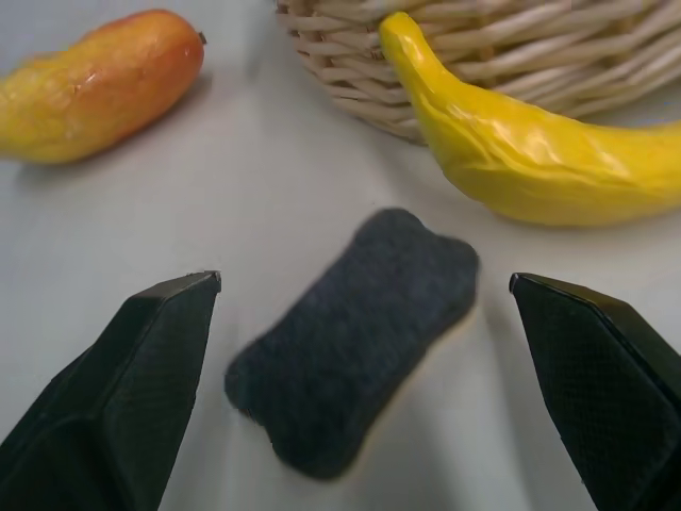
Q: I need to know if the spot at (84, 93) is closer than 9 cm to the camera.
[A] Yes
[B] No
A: B
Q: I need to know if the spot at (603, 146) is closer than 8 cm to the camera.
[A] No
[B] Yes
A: A
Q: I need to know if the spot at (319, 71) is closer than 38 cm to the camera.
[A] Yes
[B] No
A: A
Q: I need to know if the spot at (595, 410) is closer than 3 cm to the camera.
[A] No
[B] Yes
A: A
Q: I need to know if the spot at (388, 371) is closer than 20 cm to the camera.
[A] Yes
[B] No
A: A
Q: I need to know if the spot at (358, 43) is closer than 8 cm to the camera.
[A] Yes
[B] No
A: B
